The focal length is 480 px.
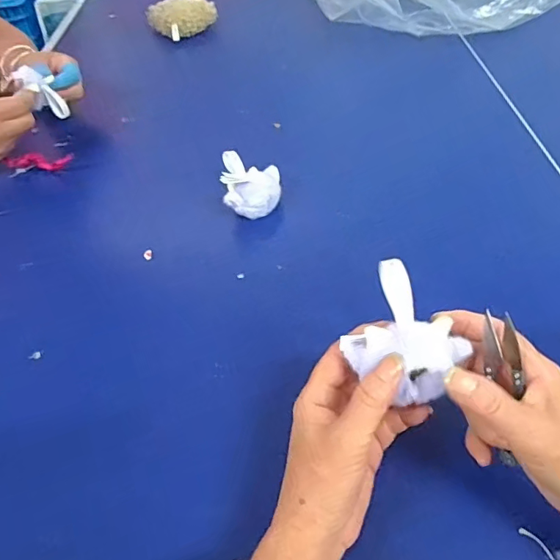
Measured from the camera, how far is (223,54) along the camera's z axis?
88.4 cm

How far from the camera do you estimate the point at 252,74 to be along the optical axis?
836 millimetres

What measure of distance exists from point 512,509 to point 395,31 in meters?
0.77

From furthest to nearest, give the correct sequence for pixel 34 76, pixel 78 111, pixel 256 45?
pixel 256 45 → pixel 78 111 → pixel 34 76

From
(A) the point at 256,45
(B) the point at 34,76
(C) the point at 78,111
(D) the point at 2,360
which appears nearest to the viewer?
(D) the point at 2,360

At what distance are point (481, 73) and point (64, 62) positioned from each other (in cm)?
60.9

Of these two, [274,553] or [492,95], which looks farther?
[492,95]

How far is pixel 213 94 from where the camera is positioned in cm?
79.4

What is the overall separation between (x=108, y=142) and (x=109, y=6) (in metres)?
0.52

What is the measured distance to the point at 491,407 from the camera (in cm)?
26.2

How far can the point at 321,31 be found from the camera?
88.4cm

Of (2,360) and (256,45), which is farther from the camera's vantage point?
(256,45)

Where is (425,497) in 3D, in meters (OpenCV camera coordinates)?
(0.099, 0.148, 0.328)

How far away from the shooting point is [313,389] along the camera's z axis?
30.9 cm

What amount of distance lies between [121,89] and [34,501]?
0.64 metres

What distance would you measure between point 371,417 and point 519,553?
14.8cm

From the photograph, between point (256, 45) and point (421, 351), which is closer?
point (421, 351)

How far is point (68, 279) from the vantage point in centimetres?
50.5

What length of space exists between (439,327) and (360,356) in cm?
5.2

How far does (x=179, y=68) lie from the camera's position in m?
0.85

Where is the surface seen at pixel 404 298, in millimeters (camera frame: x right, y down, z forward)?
(77, 11, 294)

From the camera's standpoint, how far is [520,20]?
76.8cm

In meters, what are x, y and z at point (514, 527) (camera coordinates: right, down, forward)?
(0.155, 0.163, 0.316)
